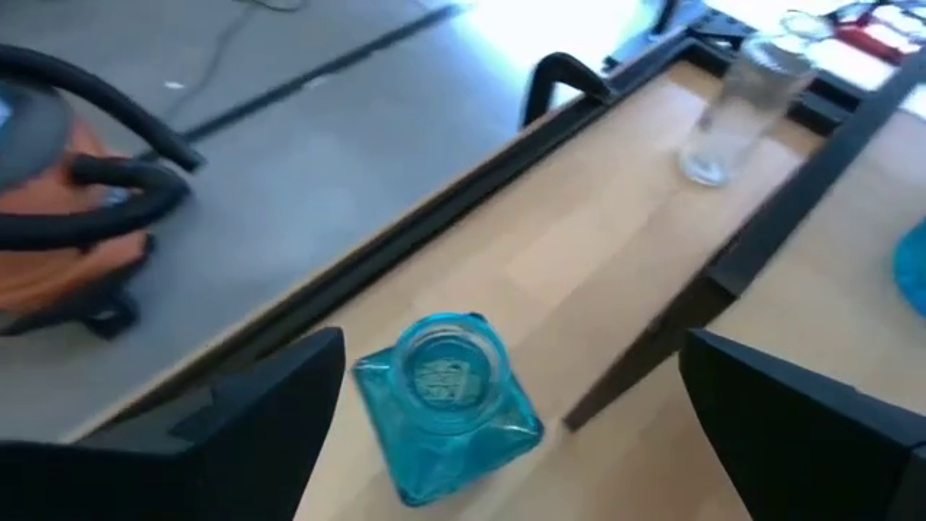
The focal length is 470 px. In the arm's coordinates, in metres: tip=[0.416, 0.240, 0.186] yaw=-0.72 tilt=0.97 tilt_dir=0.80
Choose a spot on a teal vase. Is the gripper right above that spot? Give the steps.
Teal vase: at (446, 403)
Going straight down, the gripper lands at: (476, 452)
Error right in the image ≈ -0.013 m
Error up in the image ≈ 0.013 m
Image right, in the arm's axes = (cos(yaw), sin(yaw)) = (cos(-0.72), sin(-0.72)) = (0.752, -0.659)
Image up, in the arm's axes = (-sin(yaw), cos(yaw)) = (0.659, 0.752)
Move = error right · image right + error up · image up = -0.013 · (0.752, -0.659) + 0.013 · (0.659, 0.752) = (-0.001, 0.018) m
Target = tip + move = (0.416, 0.240) + (-0.001, 0.018) = (0.415, 0.258) m
Length of the move = √((-0.001)² + 0.018²) = 0.018 m
Lined up (within 0.02 m)? 0.018 < 0.02, so yes
